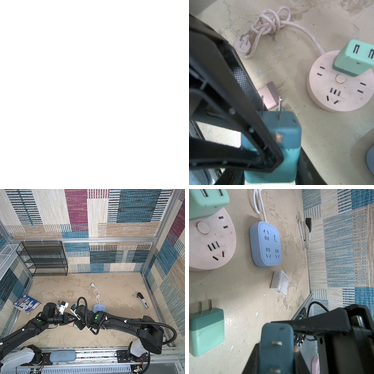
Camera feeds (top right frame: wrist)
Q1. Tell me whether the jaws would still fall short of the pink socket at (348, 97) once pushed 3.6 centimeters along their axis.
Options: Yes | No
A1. Yes

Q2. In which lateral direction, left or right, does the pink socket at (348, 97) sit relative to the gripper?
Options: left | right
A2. right

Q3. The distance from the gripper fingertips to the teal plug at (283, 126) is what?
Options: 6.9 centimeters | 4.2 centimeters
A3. 4.2 centimeters

